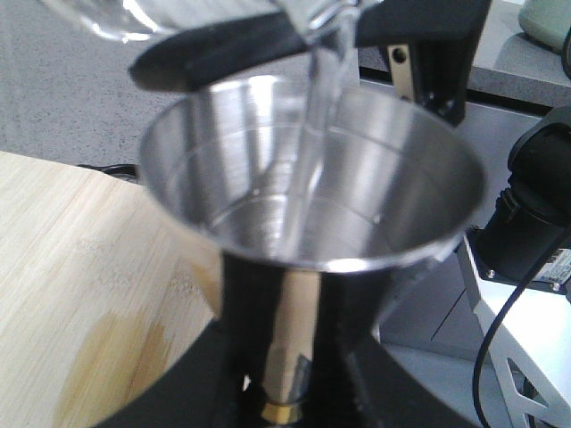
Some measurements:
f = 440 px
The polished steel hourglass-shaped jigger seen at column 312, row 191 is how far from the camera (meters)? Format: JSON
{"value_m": 0.120}
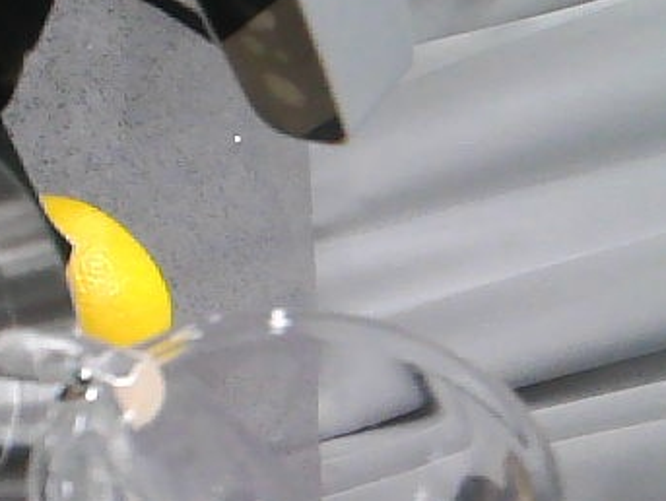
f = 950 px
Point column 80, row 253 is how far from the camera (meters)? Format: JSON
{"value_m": 0.339}
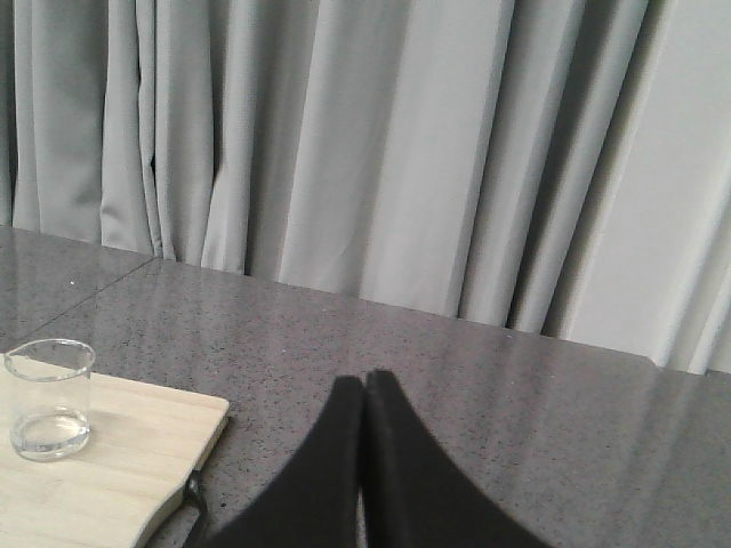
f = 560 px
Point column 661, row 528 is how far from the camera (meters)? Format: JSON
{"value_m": 0.417}
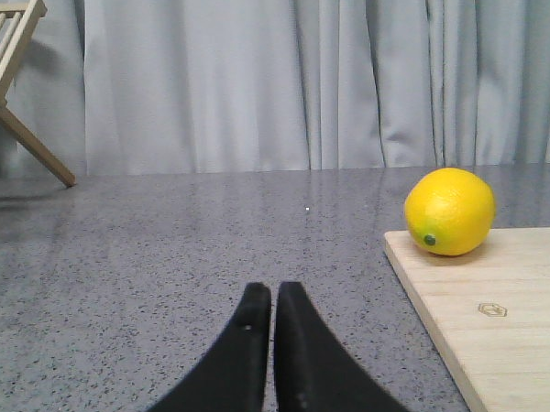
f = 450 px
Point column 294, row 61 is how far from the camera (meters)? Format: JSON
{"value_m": 0.701}
